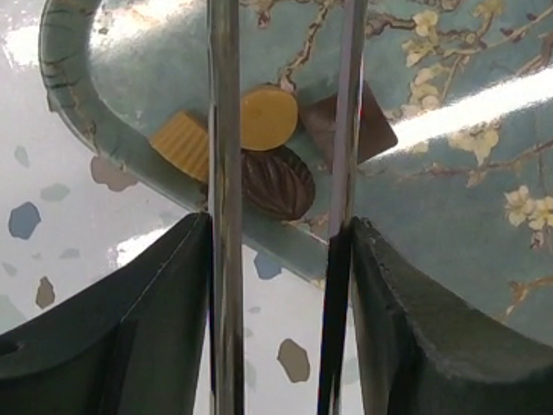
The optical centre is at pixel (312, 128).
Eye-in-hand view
- Using camera axes x right, y up, z backward, what displacement in centimetres would take the gripper's fingertips to the brown square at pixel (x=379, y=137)?
= (3.2, 2.1, -6.3)
